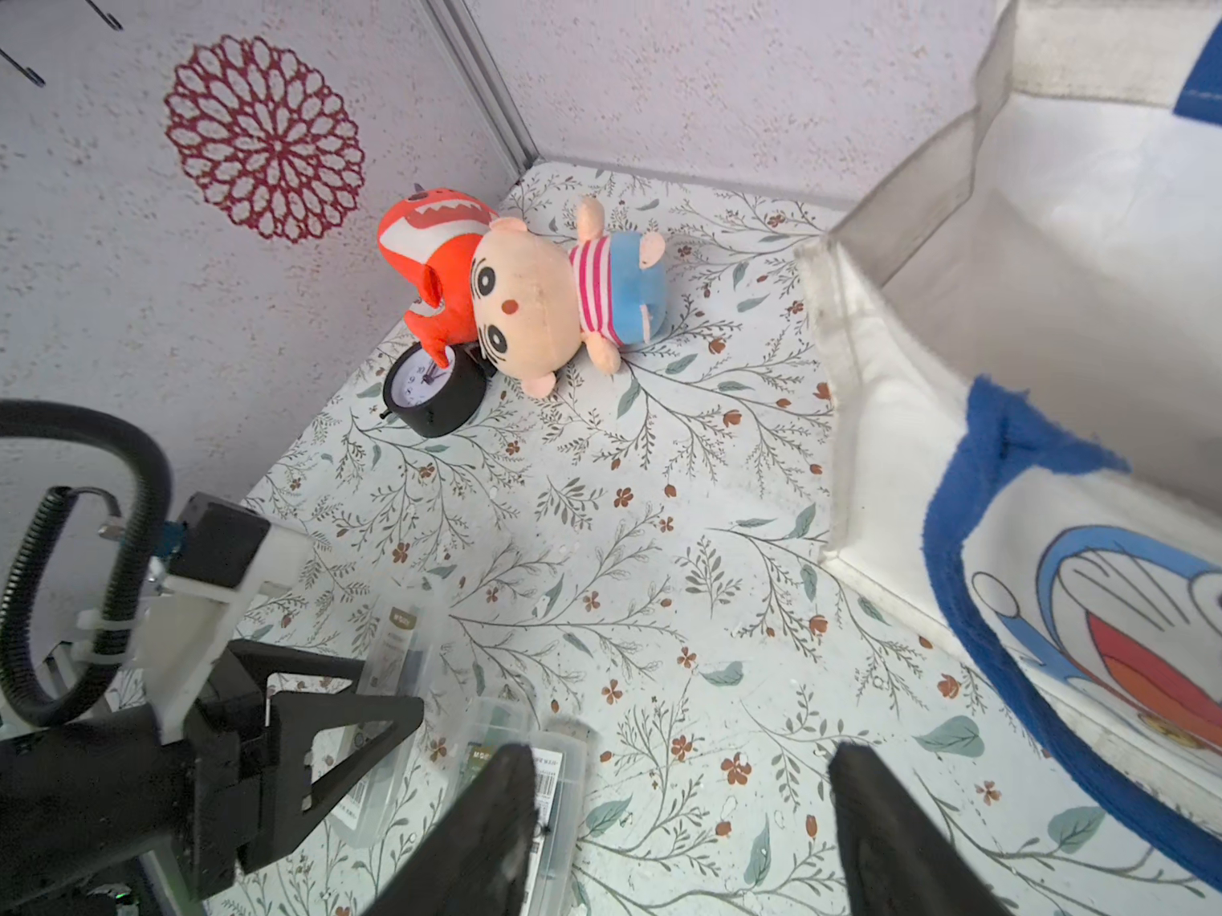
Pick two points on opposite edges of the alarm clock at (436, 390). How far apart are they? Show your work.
True size: about 9.9 cm
Opposite edges: (382, 388), (483, 392)
Size in pixels = sqrt((483 - 382)^2 + (392 - 388)^2) = 101 px
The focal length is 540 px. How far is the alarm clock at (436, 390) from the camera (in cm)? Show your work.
Distance = focal length * true size / size in pixels = 540 * 9.9 / 101 = 52.9 cm
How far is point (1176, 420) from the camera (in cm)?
25.2
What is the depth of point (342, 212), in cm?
62.1
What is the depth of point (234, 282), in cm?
56.5
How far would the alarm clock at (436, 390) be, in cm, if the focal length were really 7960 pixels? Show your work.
Distance = focal length * true size / size in pixels = 7960 * 9.9 / 101 = 780.2 cm
